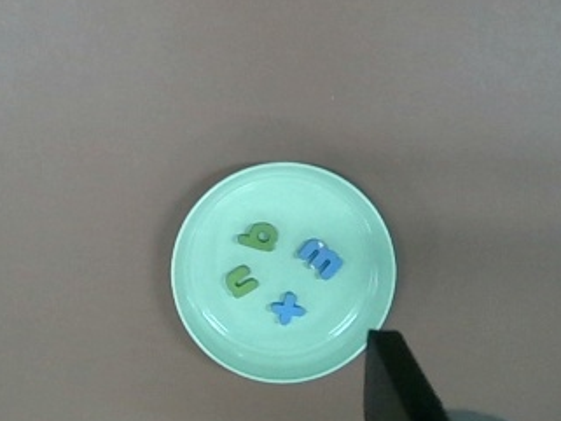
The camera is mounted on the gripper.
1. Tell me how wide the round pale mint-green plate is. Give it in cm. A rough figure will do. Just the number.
20
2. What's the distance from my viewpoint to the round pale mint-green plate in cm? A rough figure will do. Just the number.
62
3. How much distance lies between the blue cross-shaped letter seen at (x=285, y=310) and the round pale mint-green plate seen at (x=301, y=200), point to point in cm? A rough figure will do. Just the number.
10
